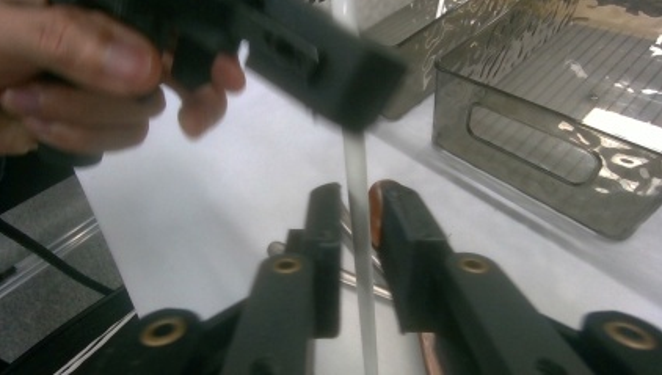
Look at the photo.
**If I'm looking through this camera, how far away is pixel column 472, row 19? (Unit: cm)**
30.7cm

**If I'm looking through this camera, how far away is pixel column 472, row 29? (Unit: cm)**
31.6cm

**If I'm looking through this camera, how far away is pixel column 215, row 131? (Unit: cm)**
35.8cm

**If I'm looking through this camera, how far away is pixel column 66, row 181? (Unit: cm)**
135.9cm

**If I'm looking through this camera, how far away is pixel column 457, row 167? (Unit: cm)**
27.6cm

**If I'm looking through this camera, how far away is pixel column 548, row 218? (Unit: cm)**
23.5cm

